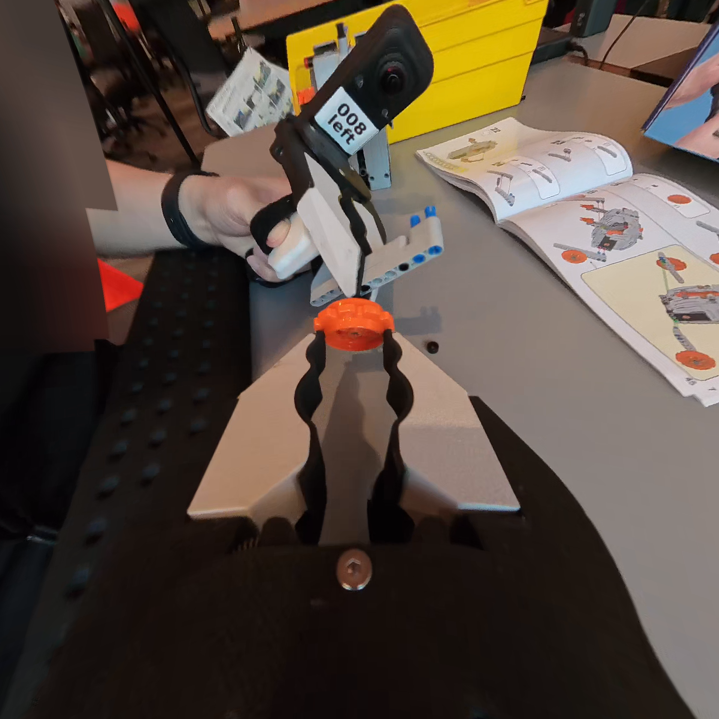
Give the depth of the small black pin @ (x=432, y=346) relative to the camera.
(a) 0.060 meters (b) 0.090 meters (c) 0.201 meters (d) 0.135 meters
-> c
Give the depth of the beam @ (x=388, y=264) relative to the camera.
(a) 0.144 meters (b) 0.294 meters
-> a
Give the depth of point (x=617, y=494) relative to the camera.
(a) 0.134 meters (b) 0.600 meters (c) 0.284 meters
-> a
Give the depth of the orange gear wheel @ (x=352, y=327) relative to the camera.
(a) 0.138 meters (b) 0.069 meters (c) 0.035 meters (d) 0.018 meters
-> a
